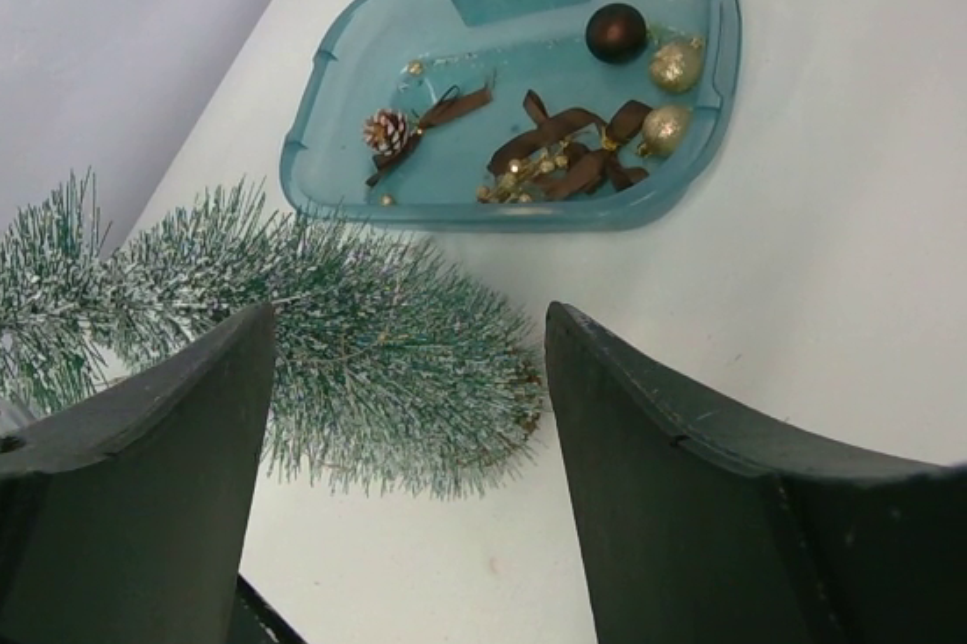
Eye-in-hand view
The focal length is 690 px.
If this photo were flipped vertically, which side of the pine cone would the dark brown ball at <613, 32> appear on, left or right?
right

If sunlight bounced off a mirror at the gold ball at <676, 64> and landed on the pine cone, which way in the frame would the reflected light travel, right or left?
left

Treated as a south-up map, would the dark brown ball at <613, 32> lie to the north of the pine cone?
no

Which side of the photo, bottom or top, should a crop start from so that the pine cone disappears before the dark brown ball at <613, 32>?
bottom

